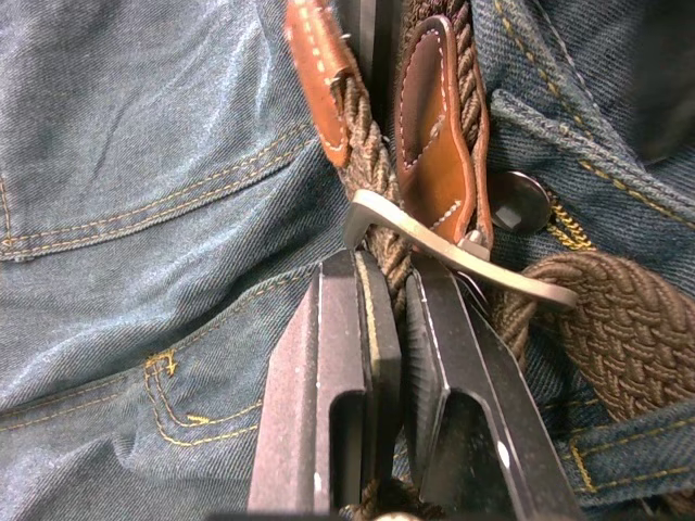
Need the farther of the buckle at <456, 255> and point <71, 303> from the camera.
point <71, 303>

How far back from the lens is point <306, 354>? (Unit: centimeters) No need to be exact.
roughly 6 cm

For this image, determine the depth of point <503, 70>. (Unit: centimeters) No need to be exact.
roughly 9 cm

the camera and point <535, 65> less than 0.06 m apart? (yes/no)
no

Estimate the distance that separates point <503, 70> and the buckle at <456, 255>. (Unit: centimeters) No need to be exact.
roughly 4 cm

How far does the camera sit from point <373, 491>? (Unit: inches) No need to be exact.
roughly 3 in

